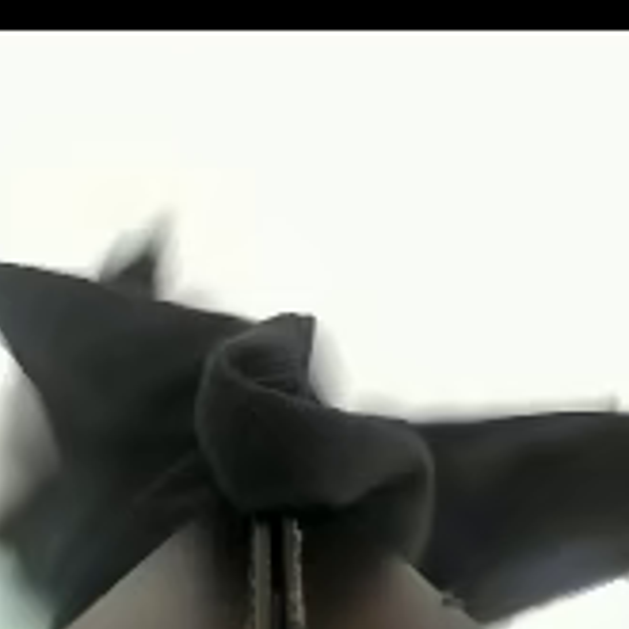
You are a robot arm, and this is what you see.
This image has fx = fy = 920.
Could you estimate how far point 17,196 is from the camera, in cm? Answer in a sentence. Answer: Relative to the camera, point 17,196 sits at a depth of 43.2 centimetres.
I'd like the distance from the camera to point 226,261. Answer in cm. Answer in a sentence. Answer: The distance from the camera to point 226,261 is 52.0 centimetres.
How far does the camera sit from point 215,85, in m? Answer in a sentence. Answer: Measured from the camera, point 215,85 is 0.522 metres away.
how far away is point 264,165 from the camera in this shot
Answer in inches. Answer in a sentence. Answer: The z-distance from the camera to point 264,165 is 21.4 inches.
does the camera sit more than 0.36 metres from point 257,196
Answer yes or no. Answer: yes
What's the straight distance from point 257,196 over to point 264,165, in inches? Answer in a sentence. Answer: The 3D distance between point 257,196 and point 264,165 comes to 0.8 inches.
